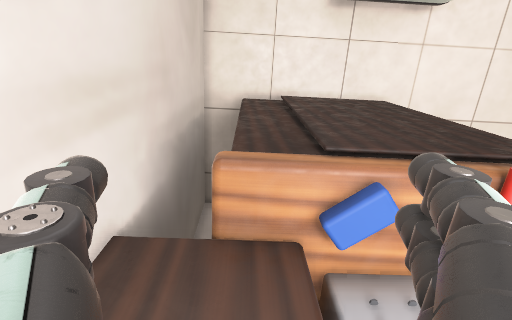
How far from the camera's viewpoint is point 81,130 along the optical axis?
32.0 cm

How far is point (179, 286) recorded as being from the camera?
326 mm

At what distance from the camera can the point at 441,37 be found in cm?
112.7

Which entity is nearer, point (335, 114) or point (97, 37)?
point (97, 37)

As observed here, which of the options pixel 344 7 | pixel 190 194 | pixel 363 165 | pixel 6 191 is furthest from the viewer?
pixel 344 7

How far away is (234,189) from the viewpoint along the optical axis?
39.8 centimetres

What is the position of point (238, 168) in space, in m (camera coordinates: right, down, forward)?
(-0.024, 0.012, 0.389)

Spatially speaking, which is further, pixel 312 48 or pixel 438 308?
pixel 312 48

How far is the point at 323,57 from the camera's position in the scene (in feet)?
3.752

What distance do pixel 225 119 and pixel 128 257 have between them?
90.6 cm

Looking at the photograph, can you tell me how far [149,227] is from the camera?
568mm

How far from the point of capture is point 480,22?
43.74 inches

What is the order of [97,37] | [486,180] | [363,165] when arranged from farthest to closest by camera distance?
[363,165]
[97,37]
[486,180]

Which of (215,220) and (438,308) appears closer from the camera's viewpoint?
(438,308)

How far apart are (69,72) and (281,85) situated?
0.959m

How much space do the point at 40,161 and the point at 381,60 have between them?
1.213 metres

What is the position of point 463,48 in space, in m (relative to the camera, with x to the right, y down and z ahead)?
(0.843, -0.453, 1.142)

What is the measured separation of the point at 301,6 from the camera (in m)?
1.080

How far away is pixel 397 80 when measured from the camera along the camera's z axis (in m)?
1.179

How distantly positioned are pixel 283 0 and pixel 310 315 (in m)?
1.095

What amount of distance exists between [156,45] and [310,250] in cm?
48.2

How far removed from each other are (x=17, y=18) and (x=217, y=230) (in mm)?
323

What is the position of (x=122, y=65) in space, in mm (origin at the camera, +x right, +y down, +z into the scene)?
(-197, -140, 416)
